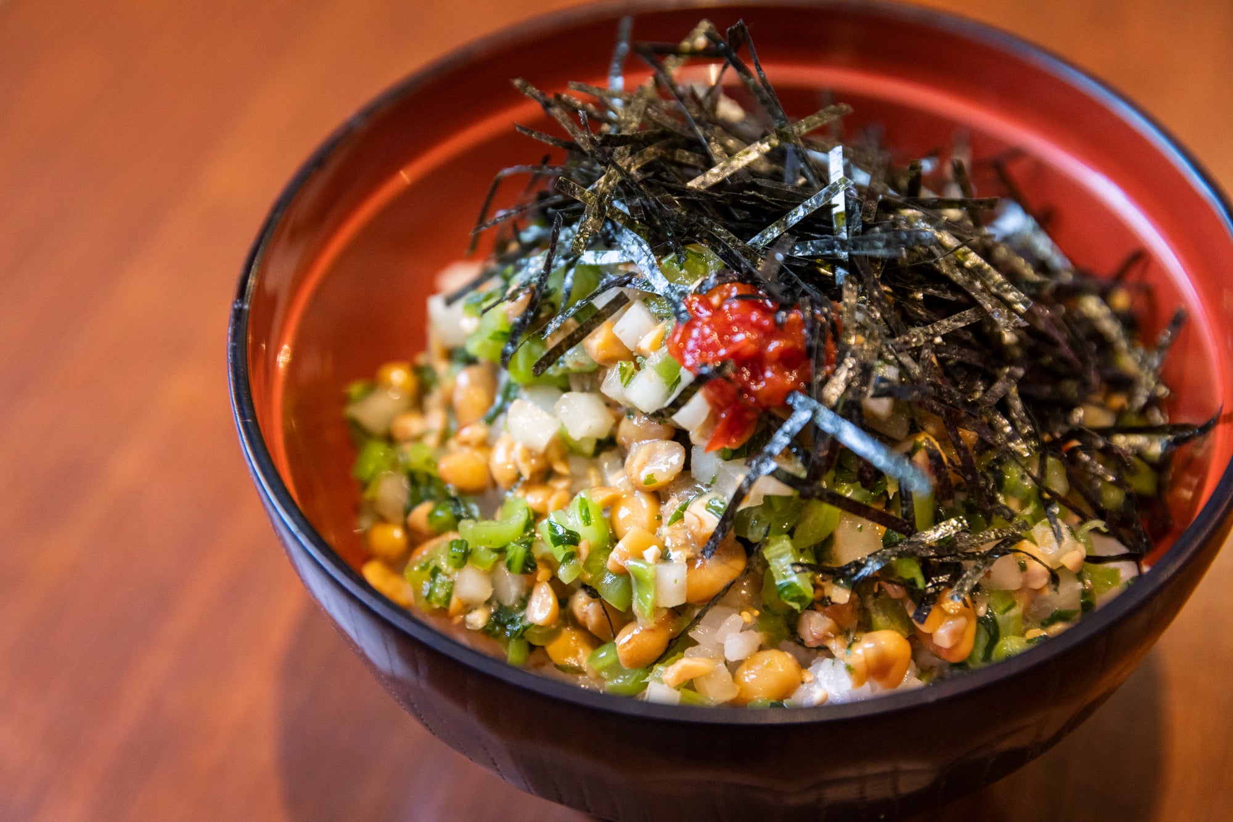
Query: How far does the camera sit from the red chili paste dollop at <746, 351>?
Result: around 18cm
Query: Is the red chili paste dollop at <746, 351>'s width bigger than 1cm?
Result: yes
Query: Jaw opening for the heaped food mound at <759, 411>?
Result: around 12cm
